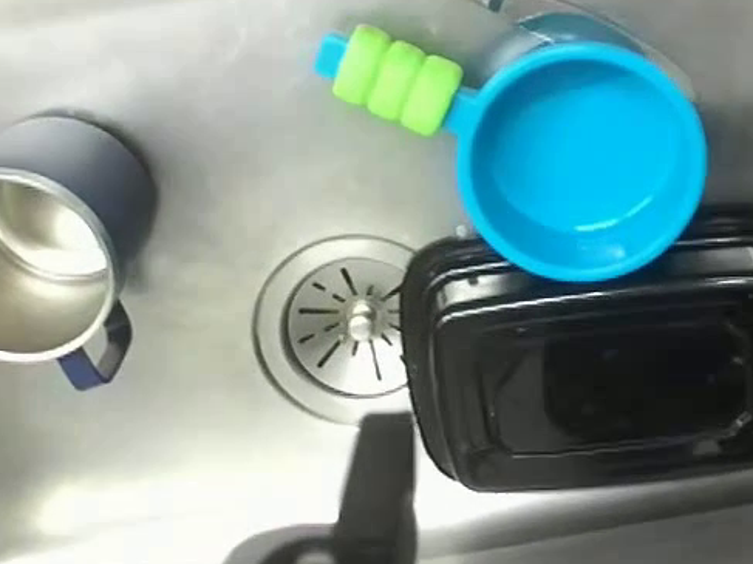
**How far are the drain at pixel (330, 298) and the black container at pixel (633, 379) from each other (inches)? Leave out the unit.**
6.6

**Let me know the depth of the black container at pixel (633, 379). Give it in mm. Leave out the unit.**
583

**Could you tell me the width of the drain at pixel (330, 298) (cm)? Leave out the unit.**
7.8

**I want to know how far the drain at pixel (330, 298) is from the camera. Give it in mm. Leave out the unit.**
611

